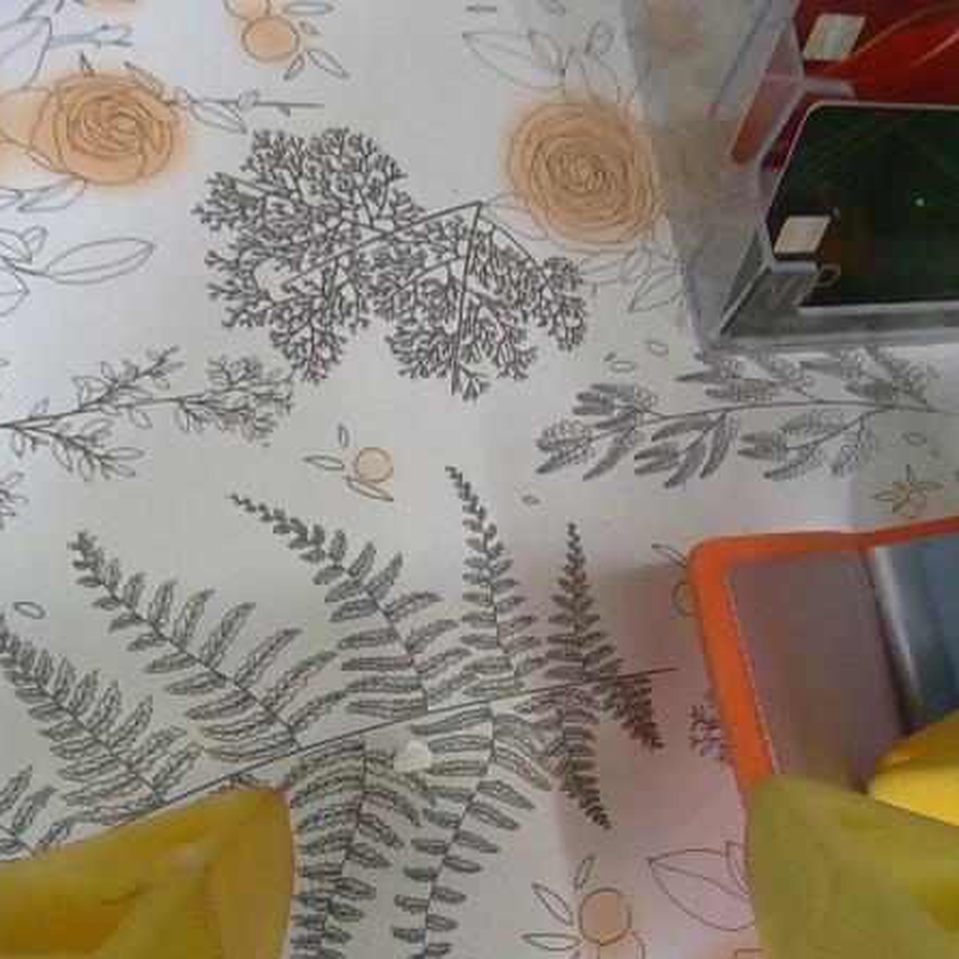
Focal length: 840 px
If I pad the canvas so the red card at (x=899, y=52) ends up centred, which side needs the extra padding, right or left?

right

Would lifting the black card at (x=919, y=205) straight up in the picture leave it on the left side of the image?

no

If the red card at (x=899, y=52) were dragged vertically to the bottom of the photo, would the bottom-left quarter contain it?

no

In photo terms, if a rope tied to the black card at (x=919, y=205) is pulled rightwards, does the black card at (x=919, y=205) move toward the centre or away from the centre?

away from the centre

Suppose a haze effect is added that grows stronger toward the top of the picture; which of the red card at (x=899, y=52) or the black card at (x=919, y=205) looks hazier?

the red card

